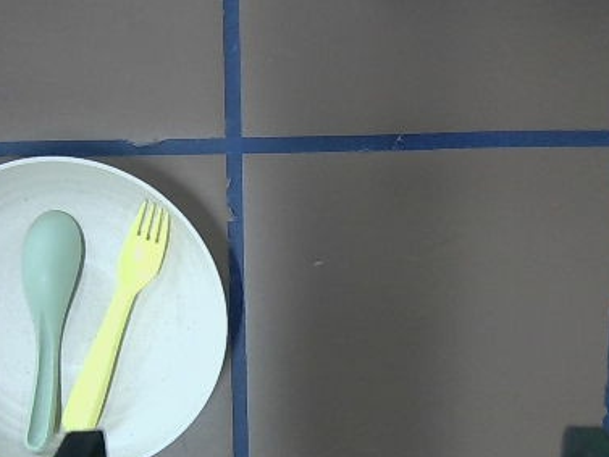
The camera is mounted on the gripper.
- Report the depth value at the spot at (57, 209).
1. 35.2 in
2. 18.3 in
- 2. 18.3 in
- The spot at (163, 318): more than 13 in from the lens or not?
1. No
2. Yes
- 2. Yes
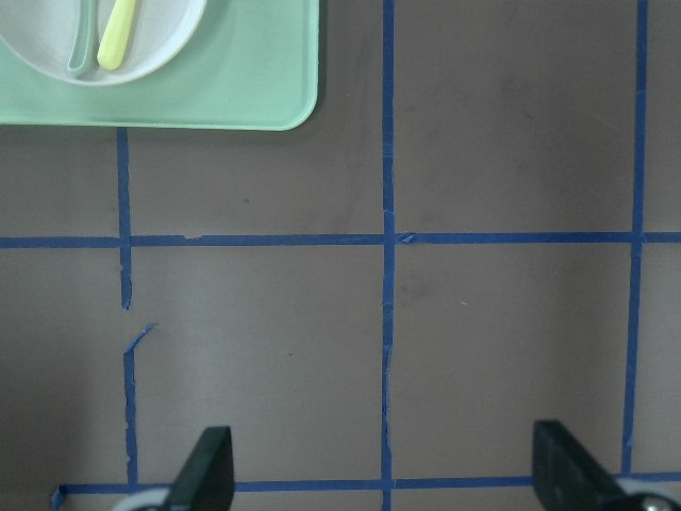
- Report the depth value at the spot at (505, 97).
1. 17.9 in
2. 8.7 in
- 1. 17.9 in
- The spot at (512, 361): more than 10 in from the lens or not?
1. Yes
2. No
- 1. Yes
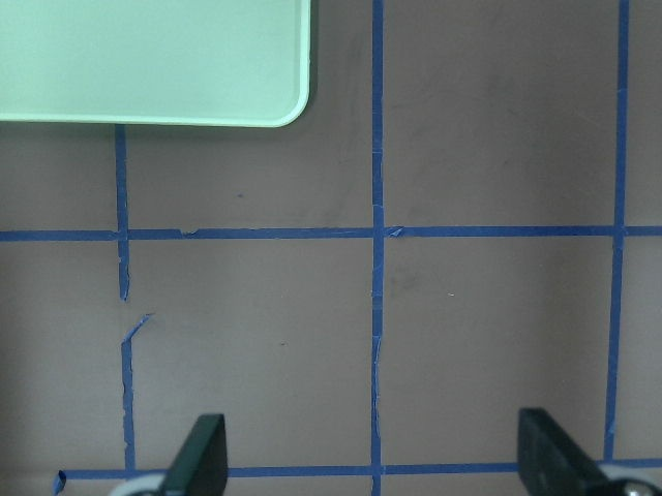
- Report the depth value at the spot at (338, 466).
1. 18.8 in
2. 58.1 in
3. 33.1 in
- 1. 18.8 in
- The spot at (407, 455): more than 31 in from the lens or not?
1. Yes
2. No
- 2. No
